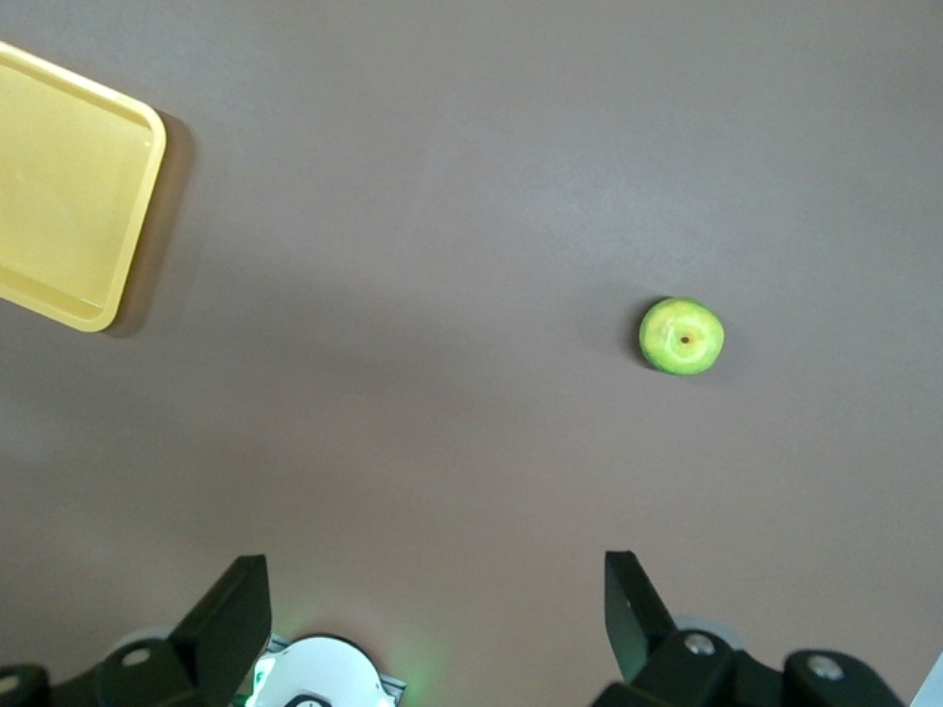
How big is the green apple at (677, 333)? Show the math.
Physical size ≈ 8.1 cm
Edge pixels: (652, 308), (710, 366)
Size in pixels = √((710 − 652)² + (366 − 308)²) = 82 px
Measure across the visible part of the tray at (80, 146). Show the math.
Physical size ≈ 27.1 cm
Edge pixels: (83, 78), (83, 330)
Size in pixels = 330 − 78 = 252 px
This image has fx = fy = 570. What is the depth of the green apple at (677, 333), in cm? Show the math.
Depth = focal length × physical size ÷ size in pixels = 570 × 8.1 ÷ 82 = 56.3 cm
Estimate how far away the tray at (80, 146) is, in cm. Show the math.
Depth = focal length × physical size ÷ size in pixels = 570 × 27.1 ÷ 252 = 61.3 cm
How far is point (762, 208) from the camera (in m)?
0.600
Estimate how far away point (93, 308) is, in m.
0.660
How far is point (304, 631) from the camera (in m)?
0.729
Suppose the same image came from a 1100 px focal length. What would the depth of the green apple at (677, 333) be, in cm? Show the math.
Depth = focal length × physical size ÷ size in pixels = 1100 × 8.1 ÷ 82 = 108.7 cm
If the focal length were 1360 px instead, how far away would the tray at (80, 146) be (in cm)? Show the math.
Depth = focal length × physical size ÷ size in pixels = 1360 × 27.1 ÷ 252 = 146.3 cm
